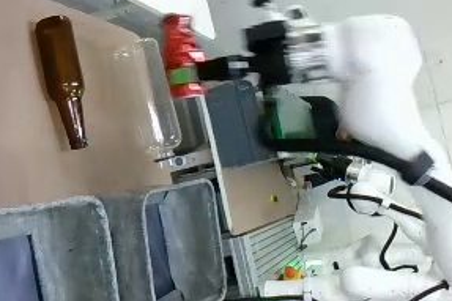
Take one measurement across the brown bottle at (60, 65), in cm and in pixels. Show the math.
Real size ≈ 19.7 cm
Edges: (51, 18), (78, 149)
Size in the image = √((78 − 51)² + (149 − 18)²) = 134 px
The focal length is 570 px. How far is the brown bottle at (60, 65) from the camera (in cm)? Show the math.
Depth = focal length × real size ÷ size in the image = 570 × 19.7 ÷ 134 = 83.8 cm
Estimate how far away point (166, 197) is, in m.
1.029
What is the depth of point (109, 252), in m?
0.690
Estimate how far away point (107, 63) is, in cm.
101.6
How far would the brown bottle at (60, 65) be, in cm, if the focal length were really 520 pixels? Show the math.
Depth = focal length × real size ÷ size in the image = 520 × 19.7 ÷ 134 = 76.4 cm
